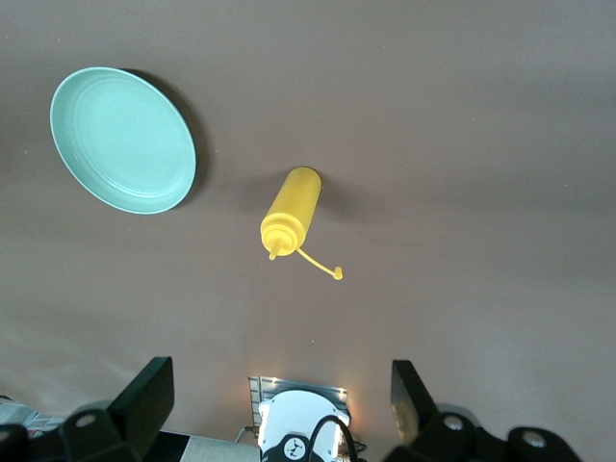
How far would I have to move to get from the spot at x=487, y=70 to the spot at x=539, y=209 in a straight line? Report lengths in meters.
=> Around 0.172m, point to point.
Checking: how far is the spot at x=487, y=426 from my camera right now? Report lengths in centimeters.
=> I'd say 63.9cm.
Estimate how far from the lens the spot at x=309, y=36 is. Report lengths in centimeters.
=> About 36.9cm.
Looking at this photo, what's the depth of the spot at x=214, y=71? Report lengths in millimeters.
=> Around 407mm.
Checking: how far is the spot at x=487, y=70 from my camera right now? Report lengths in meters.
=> 0.356m, roughly.
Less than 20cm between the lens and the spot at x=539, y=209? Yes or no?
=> No
